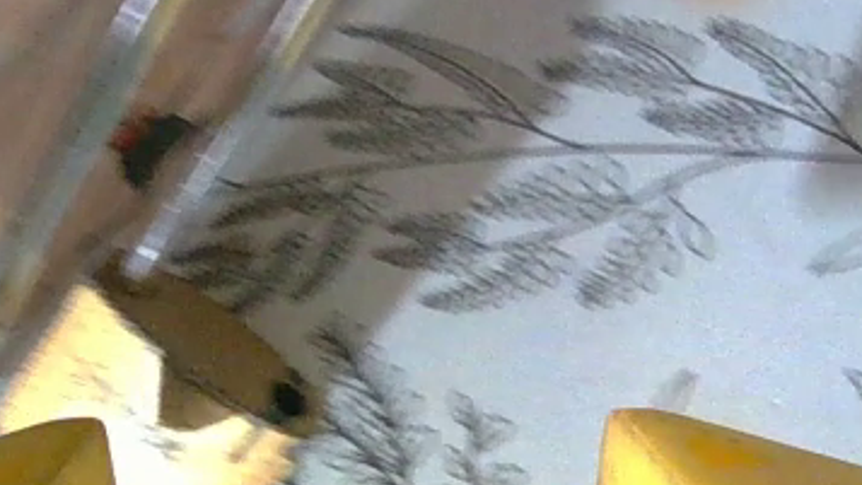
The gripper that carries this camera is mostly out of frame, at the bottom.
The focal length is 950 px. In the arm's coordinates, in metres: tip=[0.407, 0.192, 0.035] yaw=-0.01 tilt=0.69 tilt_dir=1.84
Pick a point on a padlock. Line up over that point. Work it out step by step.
Padlock: pixel (160, 408)
Going straight down, the gripper lands at: (390, 439)
Error right in the picture ~ -0.023 m
Error up in the picture ~ 0.005 m
Picture right, in the arm's axes = (cos(yaw), sin(yaw)) = (cos(-0.01), sin(-0.01)) = (1.000, -0.010)
Picture up, in the arm's axes = (-sin(yaw), cos(yaw)) = (0.010, 1.000)
Move = error right * picture right + error up * picture up = -0.023 * (1.000, -0.010) + 0.005 * (0.010, 1.000) = (-0.023, 0.005) m
Goal = tip + move = (0.407, 0.192) + (-0.023, 0.005) = (0.384, 0.197) m
Length of the move = sqrt((-0.023)**2 + 0.005**2) = 0.024 m
Lined up to begin with (within 0.02 m)? 0.024 >= 0.02, so no
